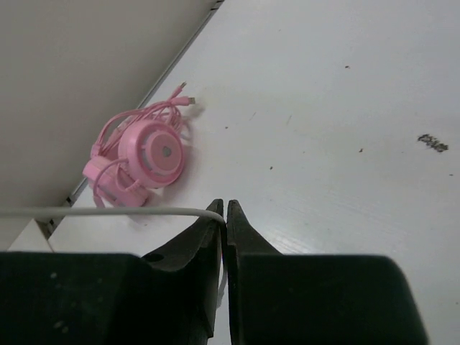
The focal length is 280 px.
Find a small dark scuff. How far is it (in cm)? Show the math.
Location: (433, 142)
Edges: (421, 135), (445, 150)
Size in pixels = sqrt((445 - 421)^2 + (150 - 135)^2) = 28 px
Real size ≈ 2.7 cm
Depth = focal length * real size / size in pixels = 280 * 2.7 / 28 = 27.0 cm
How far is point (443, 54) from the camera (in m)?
0.33
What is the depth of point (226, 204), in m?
0.38
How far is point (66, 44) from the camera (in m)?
0.58
